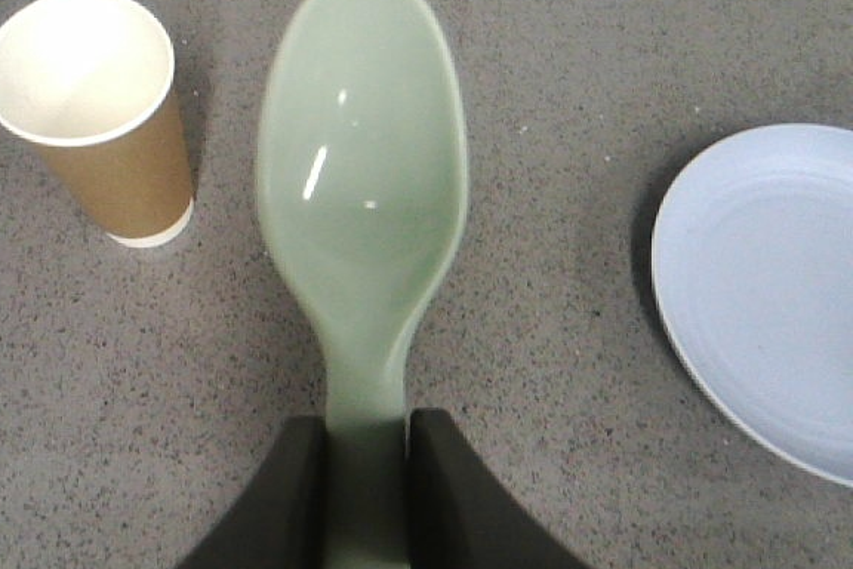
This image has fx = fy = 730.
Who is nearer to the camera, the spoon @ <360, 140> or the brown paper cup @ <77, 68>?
The spoon

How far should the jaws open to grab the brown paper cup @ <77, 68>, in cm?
7.8 centimetres

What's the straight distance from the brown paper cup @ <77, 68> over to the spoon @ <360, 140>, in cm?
30.9 centimetres

